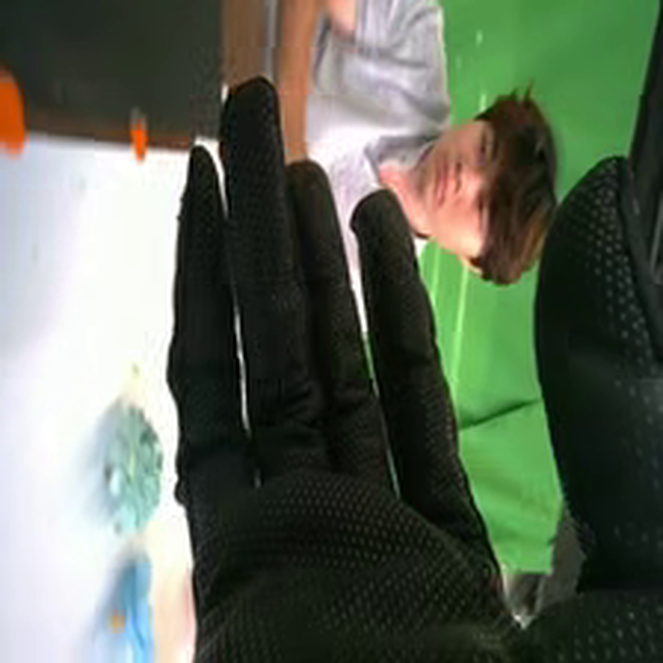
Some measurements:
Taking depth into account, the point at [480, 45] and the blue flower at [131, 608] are 1323 millimetres apart.
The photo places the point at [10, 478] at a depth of 156 millimetres.
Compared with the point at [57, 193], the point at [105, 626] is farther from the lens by 53 millimetres.
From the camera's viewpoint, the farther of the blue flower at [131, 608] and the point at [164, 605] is the point at [164, 605].
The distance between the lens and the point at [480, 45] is 1165 millimetres.
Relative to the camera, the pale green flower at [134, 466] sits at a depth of 207 millimetres.
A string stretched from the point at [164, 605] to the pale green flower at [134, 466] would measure 112 millimetres.
